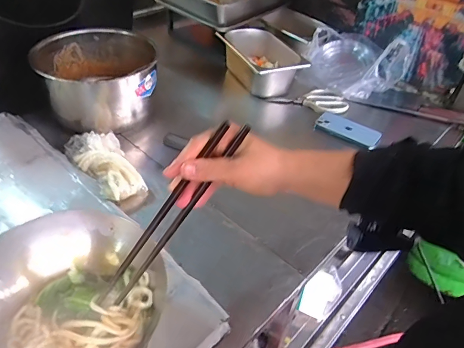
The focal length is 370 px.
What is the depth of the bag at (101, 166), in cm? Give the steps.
Opposite edges: (74, 134), (142, 204)
Real size across the line of sight: about 18.3 cm
Size in the image = sqrt((142 - 74)^2 + (204 - 134)^2) = 98 px
Depth = focal length * real size / size in the image = 370 * 18.3 / 98 = 69.1 cm
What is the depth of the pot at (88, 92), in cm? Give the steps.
Opposite edges: (28, 62), (157, 62)
Real size across the line of sight: about 28.3 cm
Size in the image = 157 - 28 = 129 px
Depth = focal length * real size / size in the image = 370 * 28.3 / 129 = 81.2 cm
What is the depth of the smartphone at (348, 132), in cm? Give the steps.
Opposite edges: (317, 118), (378, 142)
Real size across the line of sight: about 15.4 cm
Size in the image = sqrt((378 - 317)^2 + (142 - 118)^2) = 66 px
Depth = focal length * real size / size in the image = 370 * 15.4 / 66 = 86.3 cm
